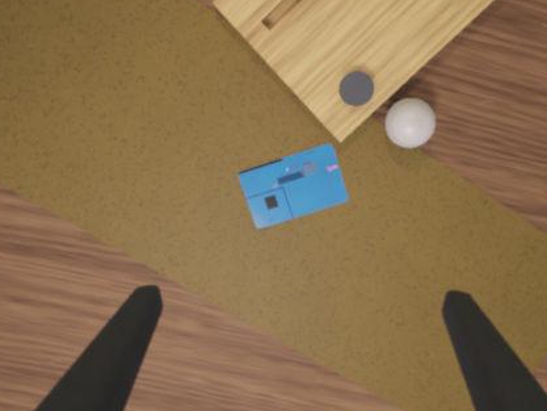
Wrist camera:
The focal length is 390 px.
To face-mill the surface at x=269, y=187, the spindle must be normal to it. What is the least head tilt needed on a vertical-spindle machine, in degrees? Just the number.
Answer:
0
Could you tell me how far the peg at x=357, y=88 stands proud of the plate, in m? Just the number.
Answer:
0.008
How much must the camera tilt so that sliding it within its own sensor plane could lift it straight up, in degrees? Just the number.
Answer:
76
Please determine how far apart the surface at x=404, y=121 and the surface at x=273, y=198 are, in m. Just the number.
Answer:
0.129
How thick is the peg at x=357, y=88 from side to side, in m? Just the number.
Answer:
0.027
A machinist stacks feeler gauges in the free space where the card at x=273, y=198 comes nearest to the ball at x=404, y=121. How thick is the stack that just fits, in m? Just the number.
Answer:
0.047
